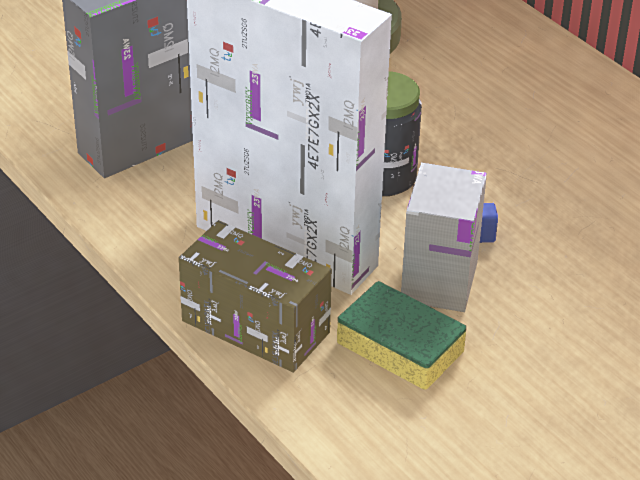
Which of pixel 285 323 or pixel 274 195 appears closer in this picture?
pixel 285 323

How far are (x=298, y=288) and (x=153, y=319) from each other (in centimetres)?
18.4

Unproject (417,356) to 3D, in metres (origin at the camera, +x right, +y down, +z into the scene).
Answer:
(0.091, 0.109, 1.521)

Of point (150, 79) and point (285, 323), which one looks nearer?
point (285, 323)

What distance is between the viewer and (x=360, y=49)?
1.440 meters

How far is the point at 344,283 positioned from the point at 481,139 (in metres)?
0.302

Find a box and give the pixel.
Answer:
[292,125]

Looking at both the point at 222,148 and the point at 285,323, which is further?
the point at 222,148

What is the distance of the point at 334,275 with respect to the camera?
5.351ft

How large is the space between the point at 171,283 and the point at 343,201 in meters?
0.207

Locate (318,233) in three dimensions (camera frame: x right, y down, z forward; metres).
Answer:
(-0.001, -0.006, 1.609)

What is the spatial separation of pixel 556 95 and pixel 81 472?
989mm

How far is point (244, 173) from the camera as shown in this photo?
1.620 meters

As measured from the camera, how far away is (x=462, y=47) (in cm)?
197.2

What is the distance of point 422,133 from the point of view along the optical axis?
6.038 feet

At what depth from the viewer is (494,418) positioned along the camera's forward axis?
4.955 feet

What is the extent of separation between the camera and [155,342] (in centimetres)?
262.0

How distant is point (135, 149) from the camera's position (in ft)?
5.818
